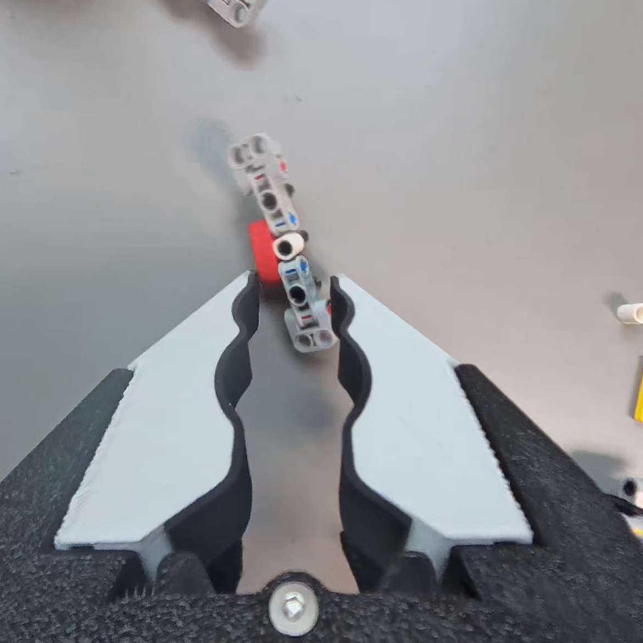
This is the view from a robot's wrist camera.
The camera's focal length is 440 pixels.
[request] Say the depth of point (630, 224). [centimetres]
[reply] 17.7 cm or so.
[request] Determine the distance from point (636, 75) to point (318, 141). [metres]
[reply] ~0.127 m
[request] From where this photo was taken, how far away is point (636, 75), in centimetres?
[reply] Somewhere near 17.9 cm.
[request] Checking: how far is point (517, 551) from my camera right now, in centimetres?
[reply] Looks like 6.4 cm.
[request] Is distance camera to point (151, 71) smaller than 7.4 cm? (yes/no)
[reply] No
